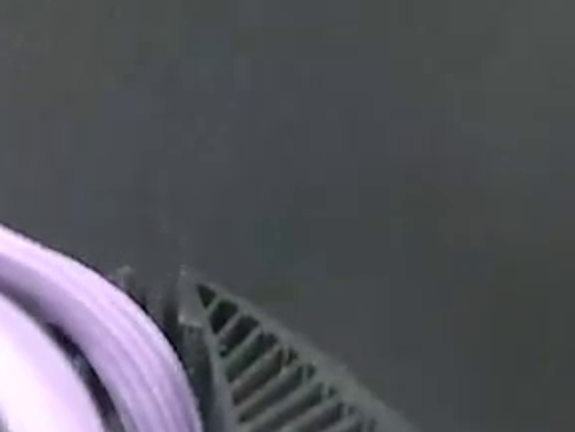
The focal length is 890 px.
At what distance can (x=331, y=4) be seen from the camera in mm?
322

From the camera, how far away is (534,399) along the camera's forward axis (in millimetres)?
299

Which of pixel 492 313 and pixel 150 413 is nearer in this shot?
pixel 150 413

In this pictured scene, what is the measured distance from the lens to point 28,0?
11.75 inches

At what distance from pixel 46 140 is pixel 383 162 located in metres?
0.114

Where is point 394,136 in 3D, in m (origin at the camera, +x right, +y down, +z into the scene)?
(0.037, -0.028, 0.313)

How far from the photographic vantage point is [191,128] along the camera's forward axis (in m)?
0.298

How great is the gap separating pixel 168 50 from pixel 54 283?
8.03 inches

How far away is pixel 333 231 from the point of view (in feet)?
0.982

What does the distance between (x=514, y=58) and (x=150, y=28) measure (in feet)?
0.440

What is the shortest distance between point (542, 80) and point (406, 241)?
0.084m

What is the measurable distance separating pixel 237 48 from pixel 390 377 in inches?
4.79

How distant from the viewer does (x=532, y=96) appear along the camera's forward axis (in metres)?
0.329

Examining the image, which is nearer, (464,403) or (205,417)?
(205,417)

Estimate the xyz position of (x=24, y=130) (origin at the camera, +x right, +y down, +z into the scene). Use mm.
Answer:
(-85, -28, 287)

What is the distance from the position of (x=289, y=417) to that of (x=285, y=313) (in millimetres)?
188

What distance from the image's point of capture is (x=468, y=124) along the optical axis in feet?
1.052

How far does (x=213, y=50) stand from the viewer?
30.8cm

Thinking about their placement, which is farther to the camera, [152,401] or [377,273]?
[377,273]

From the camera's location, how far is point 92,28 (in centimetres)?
30.1

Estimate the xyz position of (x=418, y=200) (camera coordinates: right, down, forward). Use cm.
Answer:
(4.5, -0.6, 30.9)
